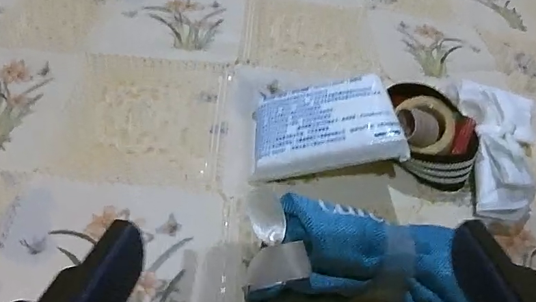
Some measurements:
Prompt: Guess the length of the white plastic packet near (x=344, y=123). Measure in centimeters.
Response: 7.4 centimetres

Prompt: What's the camera depth reading for the blue woven cloth, in centimeters?
Response: 15.1 centimetres

